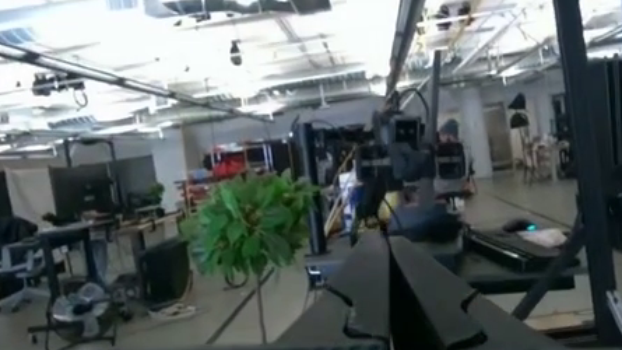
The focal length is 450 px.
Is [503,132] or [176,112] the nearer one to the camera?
[503,132]

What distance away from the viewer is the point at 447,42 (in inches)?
185.74

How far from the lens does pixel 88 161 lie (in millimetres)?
4956

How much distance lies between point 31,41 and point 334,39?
281.5 centimetres

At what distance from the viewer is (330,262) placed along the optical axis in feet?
4.38

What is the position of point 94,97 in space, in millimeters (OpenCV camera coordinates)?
(-2298, -828, 5025)

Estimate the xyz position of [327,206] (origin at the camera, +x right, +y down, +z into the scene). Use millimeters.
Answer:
(55, 98, 1419)

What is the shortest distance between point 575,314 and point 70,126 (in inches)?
208.16

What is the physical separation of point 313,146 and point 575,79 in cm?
78.7

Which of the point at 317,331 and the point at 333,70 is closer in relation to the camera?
the point at 317,331

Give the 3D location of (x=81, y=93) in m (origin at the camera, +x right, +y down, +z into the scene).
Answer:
(-2.423, -0.869, 5.013)

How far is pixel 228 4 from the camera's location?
3.82m

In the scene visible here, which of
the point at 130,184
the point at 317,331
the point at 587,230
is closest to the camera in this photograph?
the point at 317,331

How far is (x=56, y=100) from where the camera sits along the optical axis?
5.03 meters

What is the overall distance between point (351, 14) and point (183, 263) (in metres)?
2.98

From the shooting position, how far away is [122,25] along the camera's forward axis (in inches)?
165.75

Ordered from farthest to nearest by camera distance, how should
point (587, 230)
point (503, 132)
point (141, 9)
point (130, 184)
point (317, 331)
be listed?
point (130, 184)
point (503, 132)
point (141, 9)
point (587, 230)
point (317, 331)

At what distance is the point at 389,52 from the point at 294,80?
1.08 meters

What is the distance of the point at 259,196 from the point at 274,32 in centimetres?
438.5

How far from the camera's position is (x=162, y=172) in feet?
16.19

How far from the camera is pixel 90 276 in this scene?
4.28 meters

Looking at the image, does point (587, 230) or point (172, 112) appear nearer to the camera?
point (587, 230)

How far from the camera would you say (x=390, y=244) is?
9.9 cm
